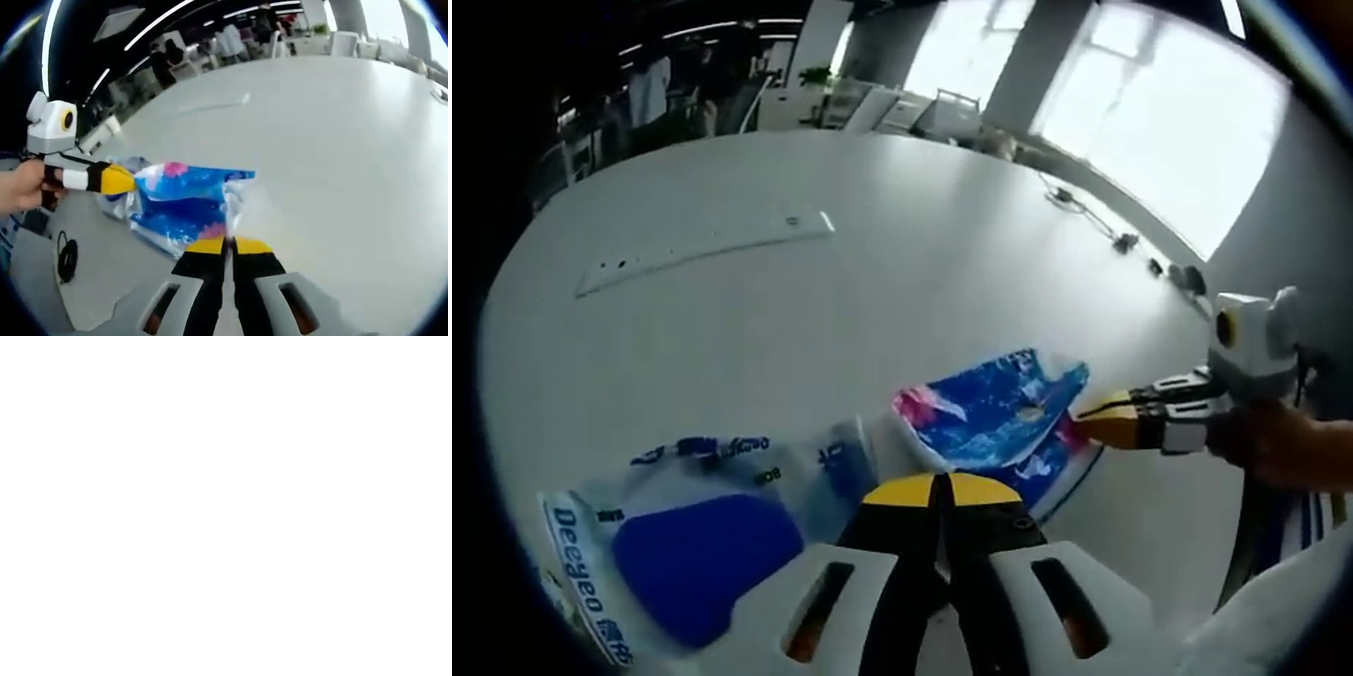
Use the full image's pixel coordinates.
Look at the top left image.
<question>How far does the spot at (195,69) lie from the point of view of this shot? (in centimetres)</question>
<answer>approx. 231.8cm</answer>
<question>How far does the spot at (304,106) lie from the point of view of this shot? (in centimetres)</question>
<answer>approx. 23.6cm</answer>
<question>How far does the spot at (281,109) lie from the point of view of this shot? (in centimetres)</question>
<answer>approx. 25.3cm</answer>
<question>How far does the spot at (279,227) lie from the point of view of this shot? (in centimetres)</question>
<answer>approx. 12.1cm</answer>
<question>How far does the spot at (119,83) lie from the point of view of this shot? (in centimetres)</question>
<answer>approx. 354.2cm</answer>
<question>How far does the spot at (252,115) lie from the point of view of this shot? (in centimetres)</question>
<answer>approx. 26.9cm</answer>
